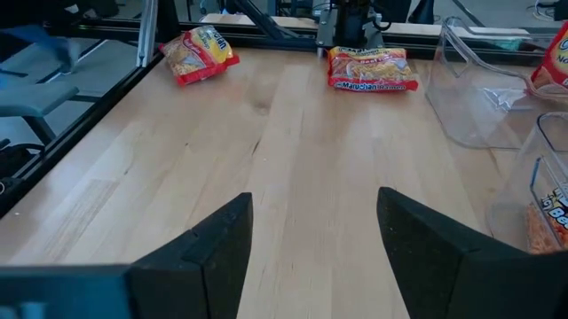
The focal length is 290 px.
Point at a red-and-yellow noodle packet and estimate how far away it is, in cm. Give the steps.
Position in the image: (200, 54)
Edge pixels: (172, 69), (224, 40)
Span in the image = sqrt((224 - 172)**2 + (69 - 40)**2) = 60 px
Physical span ~ 9.8 cm
Depth = focal length * physical span / span in the image = 290 * 9.8 / 60 = 47.4 cm
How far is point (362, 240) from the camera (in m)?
0.27
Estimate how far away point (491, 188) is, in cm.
31.0
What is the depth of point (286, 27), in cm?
60.9
